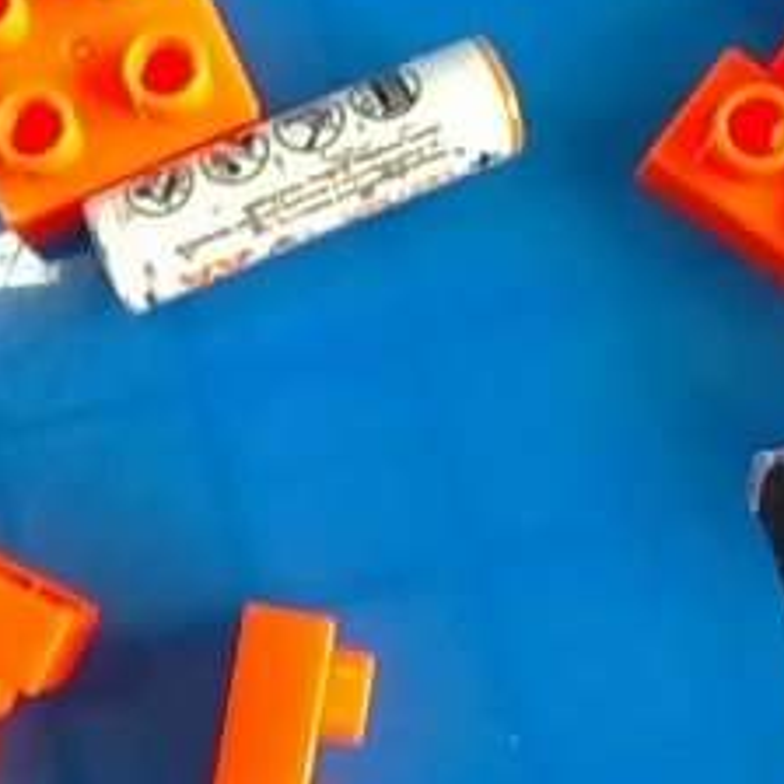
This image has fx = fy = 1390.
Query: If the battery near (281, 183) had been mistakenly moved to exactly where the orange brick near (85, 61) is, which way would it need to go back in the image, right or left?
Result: right
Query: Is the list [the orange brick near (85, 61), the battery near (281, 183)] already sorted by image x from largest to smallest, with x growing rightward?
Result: no
